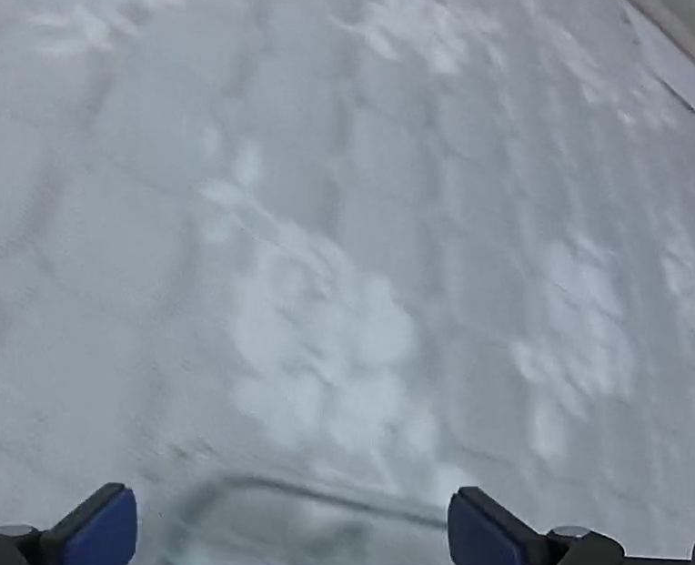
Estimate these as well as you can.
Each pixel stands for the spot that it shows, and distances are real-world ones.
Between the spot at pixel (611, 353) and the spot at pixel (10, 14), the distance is 0.451 meters.
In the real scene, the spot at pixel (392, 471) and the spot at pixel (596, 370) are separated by 0.211 meters, point to point.
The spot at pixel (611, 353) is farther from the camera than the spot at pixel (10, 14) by 0.166 meters.
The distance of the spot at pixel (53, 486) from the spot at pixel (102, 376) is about 0.050 meters.
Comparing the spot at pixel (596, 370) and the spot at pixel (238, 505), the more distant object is the spot at pixel (596, 370).
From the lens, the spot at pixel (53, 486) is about 0.222 meters away.
